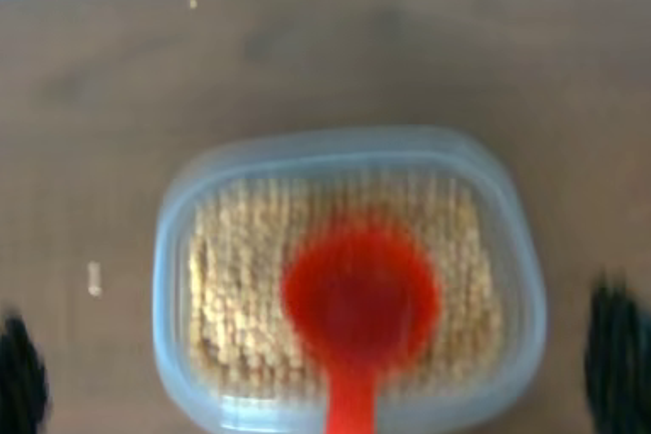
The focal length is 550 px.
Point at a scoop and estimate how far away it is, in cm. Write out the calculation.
Pixel: (361, 295)
Opposite edges: (313, 354), (433, 326)
Span in pixels = sqrt((433 - 313)^2 + (354 - 326)^2) = 123 px
Real span: about 5.0 cm
Distance = focal length * real span / span in pixels = 550 * 5.0 / 123 = 22.4 cm
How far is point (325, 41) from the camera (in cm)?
38.0
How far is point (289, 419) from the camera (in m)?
0.207
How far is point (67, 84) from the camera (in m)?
0.371
